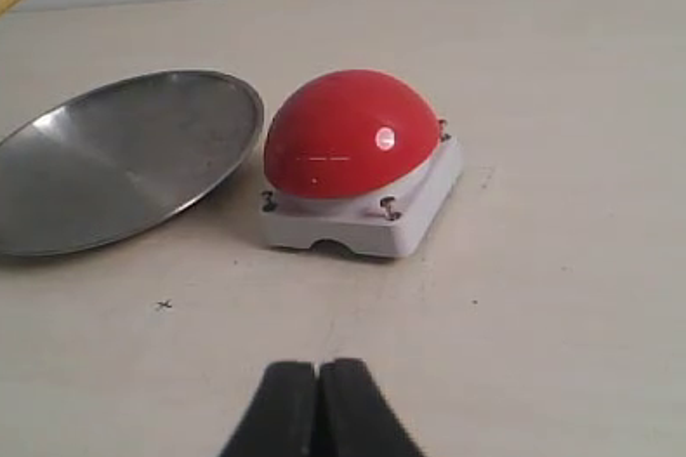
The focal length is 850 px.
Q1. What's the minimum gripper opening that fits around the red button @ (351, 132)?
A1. Around 88 millimetres, I'd say.

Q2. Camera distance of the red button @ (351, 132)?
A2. 417 millimetres.

